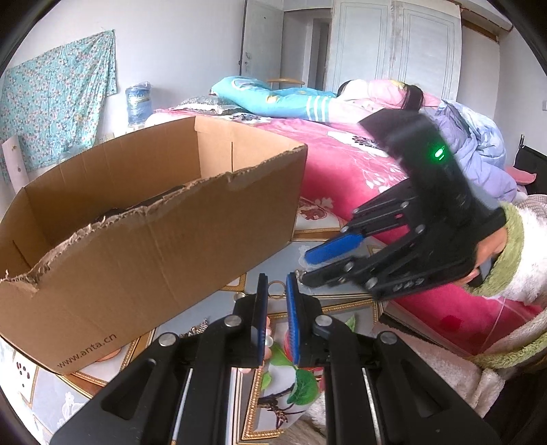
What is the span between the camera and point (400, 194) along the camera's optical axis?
0.17 m

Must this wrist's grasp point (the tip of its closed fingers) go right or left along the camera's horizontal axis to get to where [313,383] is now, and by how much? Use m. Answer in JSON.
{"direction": "right", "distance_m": 0.030}

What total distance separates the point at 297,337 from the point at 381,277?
82 millimetres

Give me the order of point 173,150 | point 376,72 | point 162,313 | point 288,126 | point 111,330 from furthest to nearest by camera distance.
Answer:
point 376,72 > point 288,126 > point 173,150 > point 162,313 > point 111,330

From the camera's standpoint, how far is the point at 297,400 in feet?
0.38

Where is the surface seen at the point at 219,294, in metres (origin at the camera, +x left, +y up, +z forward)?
(0.050, -0.058, 0.183)

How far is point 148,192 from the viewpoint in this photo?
0.29 meters

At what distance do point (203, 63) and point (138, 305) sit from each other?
254.2cm

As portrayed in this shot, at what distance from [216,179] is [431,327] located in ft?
1.48

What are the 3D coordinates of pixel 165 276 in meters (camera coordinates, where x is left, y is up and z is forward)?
(0.074, -0.031, 0.128)

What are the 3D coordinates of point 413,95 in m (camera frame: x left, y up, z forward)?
(-0.653, 0.633, 0.667)

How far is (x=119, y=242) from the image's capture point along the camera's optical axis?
9.0 centimetres

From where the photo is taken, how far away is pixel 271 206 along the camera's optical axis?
0.18 meters

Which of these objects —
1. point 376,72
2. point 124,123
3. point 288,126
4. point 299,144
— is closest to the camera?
point 299,144

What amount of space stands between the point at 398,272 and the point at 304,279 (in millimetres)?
84

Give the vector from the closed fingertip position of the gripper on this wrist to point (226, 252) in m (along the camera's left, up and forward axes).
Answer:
(0.037, 0.018, 0.034)

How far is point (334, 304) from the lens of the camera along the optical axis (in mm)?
181

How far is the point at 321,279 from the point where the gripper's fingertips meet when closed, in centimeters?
5.8

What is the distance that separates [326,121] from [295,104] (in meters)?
0.13

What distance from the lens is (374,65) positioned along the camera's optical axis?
172.5 cm

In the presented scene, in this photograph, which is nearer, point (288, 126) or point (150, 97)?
point (288, 126)

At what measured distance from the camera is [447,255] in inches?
3.78

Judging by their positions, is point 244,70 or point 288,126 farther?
point 244,70

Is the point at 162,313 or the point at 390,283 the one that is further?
the point at 162,313

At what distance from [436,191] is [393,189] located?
0.341ft

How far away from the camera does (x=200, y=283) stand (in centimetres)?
16.1

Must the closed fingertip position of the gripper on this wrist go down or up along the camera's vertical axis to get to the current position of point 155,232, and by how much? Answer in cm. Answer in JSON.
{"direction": "up", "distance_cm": 3.4}
